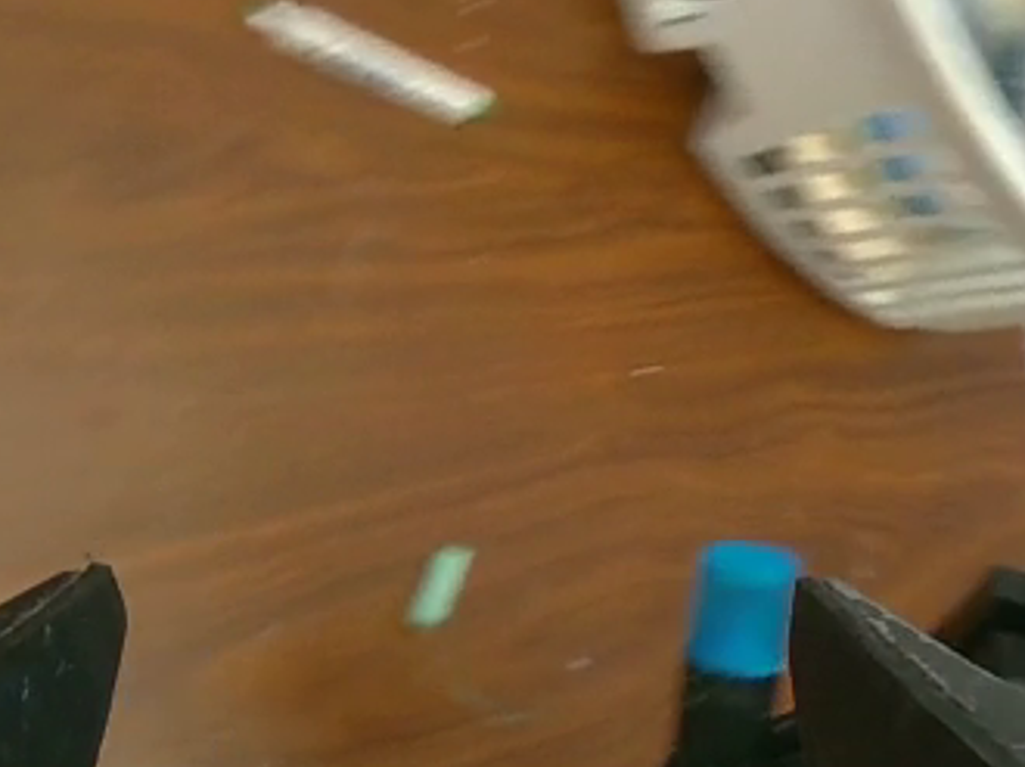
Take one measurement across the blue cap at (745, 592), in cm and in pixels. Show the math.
Actual span ≈ 3.6 cm
Opposite edges: (731, 679), (754, 544)
Apparent span = √((754 - 731)² + (679 - 544)²) = 137 px
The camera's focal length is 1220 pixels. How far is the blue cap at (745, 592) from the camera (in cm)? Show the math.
Depth = focal length × actual span / apparent span = 1220 × 3.6 / 137 = 32.1 cm
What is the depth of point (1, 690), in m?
0.112
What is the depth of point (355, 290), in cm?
47.1
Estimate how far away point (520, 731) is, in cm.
48.9
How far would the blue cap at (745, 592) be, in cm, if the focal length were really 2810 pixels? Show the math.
Depth = focal length × actual span / apparent span = 2810 × 3.6 / 137 = 73.8 cm
